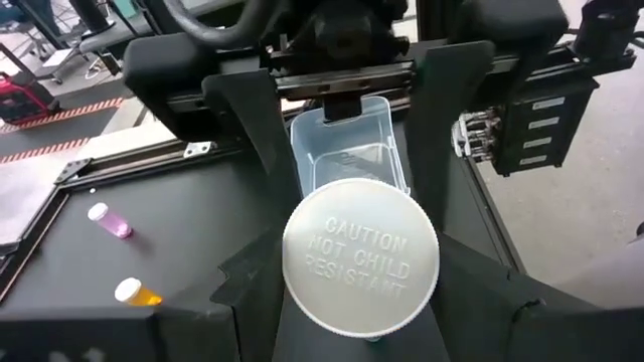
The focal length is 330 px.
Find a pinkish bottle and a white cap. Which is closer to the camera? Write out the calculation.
Pinkish bottle: pixel (102, 215), depth: about 49.3 cm
White cap: pixel (128, 288), depth: about 37.4 cm
Comparison: 37.4 < 49.3
Closer: white cap
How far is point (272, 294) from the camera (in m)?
0.084
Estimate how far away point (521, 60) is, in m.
0.149
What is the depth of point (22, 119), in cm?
278.4
